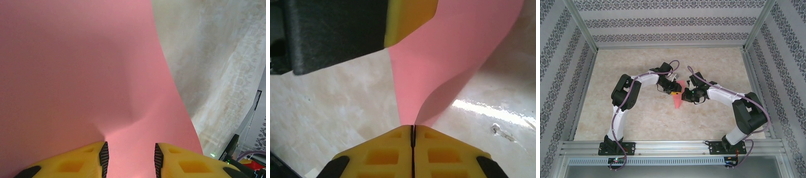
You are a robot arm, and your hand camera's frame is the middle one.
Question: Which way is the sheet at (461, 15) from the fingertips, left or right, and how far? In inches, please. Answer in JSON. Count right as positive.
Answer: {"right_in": 1.1}

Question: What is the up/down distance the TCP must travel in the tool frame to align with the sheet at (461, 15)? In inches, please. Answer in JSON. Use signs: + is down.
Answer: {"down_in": -1.9}

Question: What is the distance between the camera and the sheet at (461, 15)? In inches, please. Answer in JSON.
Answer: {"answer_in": 4.6}

